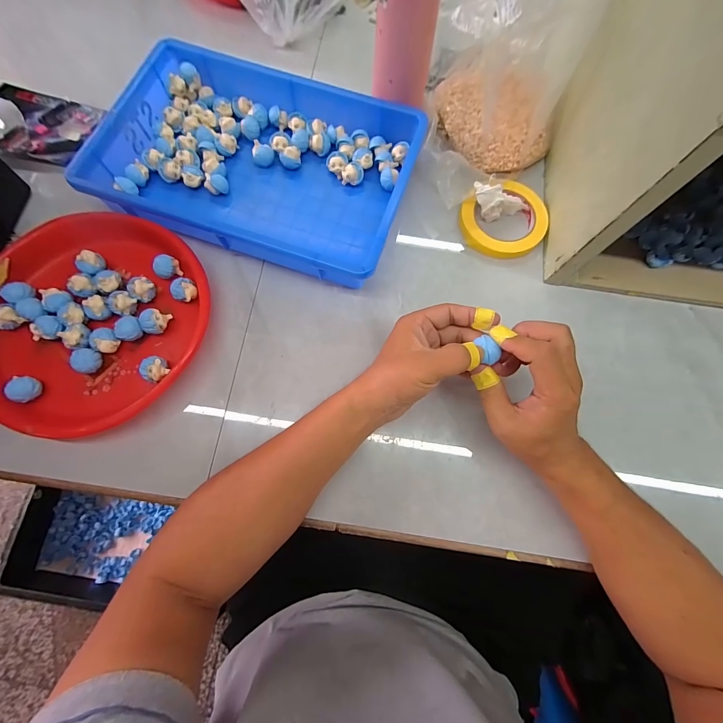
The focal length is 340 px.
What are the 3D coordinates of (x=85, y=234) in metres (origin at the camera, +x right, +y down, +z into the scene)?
(-0.317, -0.146, 0.387)

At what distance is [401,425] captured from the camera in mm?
376

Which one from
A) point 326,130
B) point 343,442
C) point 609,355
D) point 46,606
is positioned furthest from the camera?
point 46,606

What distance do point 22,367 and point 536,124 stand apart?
0.681 meters

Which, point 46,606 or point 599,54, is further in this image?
point 46,606

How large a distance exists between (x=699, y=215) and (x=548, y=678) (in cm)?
72.5

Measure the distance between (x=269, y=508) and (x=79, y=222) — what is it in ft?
1.257

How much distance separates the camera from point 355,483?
357mm

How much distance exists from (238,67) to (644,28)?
0.444 meters

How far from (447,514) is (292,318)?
0.278 meters

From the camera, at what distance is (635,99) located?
0.311m

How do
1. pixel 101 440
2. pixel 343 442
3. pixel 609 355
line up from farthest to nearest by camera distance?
pixel 609 355 > pixel 101 440 > pixel 343 442

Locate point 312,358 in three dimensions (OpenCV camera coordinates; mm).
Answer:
(-58, -3, 394)

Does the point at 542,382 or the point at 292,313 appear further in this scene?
the point at 292,313

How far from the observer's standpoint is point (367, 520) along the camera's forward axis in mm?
349

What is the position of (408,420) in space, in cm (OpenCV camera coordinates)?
(5.3, 6.7, 37.9)

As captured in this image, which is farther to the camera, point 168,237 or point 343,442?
point 168,237

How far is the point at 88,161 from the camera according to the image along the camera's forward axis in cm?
38.9

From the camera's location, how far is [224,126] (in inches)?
17.81

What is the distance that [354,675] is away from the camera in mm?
319

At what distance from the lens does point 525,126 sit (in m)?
0.442

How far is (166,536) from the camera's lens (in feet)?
0.945

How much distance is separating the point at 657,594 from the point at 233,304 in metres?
0.506
